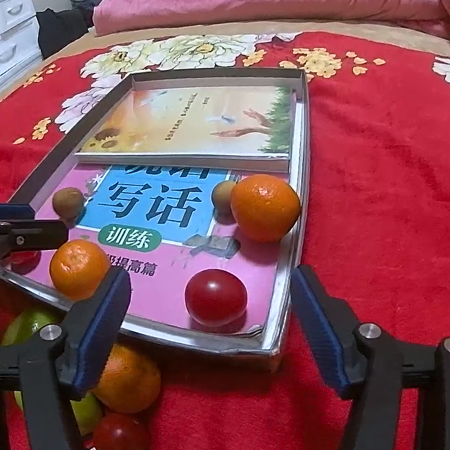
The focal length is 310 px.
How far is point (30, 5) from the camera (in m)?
1.178
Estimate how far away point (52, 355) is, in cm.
6.1
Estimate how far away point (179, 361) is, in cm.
14.7
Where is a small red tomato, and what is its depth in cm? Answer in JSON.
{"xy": [214, 293], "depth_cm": 14.1}
